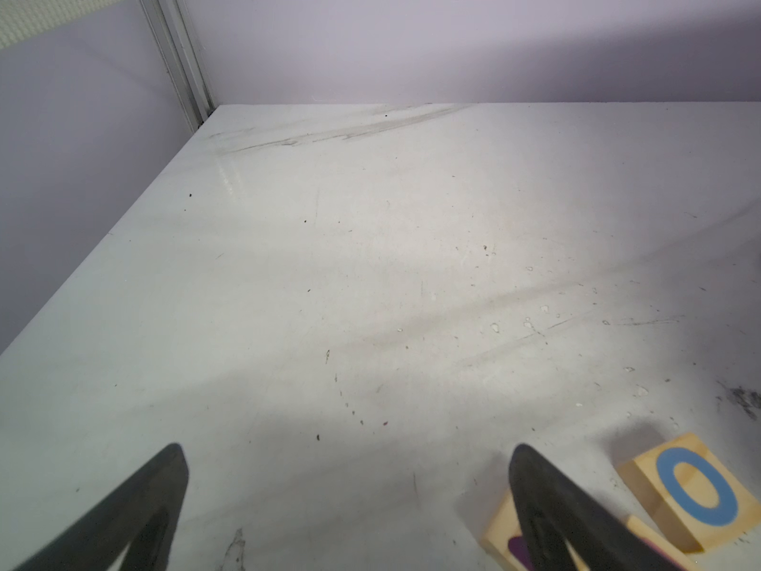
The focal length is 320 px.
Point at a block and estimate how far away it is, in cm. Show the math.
Position in the image: (694, 498)
Edges: (653, 520), (725, 468)
Apparent size = √((725 − 653)² + (520 − 468)²) = 89 px
True size ≈ 3.3 cm
Depth = focal length × true size ÷ apparent size = 320 × 3.3 ÷ 89 = 11.9 cm
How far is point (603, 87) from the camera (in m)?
0.36
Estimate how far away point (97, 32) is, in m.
0.30
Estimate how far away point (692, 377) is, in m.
0.16
